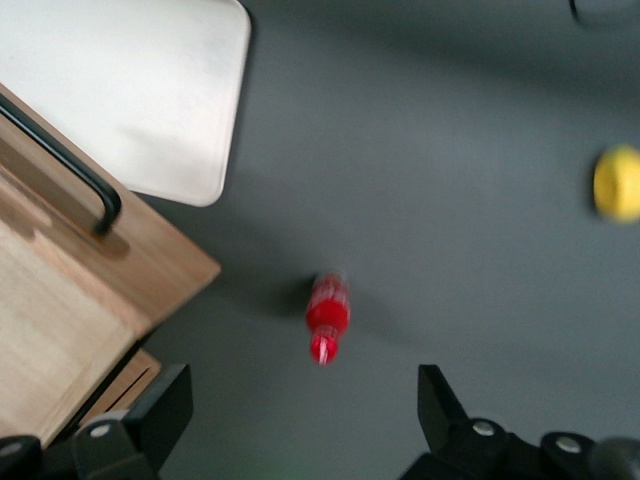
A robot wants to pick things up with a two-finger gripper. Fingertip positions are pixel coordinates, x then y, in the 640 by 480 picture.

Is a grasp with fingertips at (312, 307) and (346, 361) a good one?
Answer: Yes

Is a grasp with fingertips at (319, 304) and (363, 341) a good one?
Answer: No

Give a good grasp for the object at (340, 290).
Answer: [[303, 329], [349, 333]]

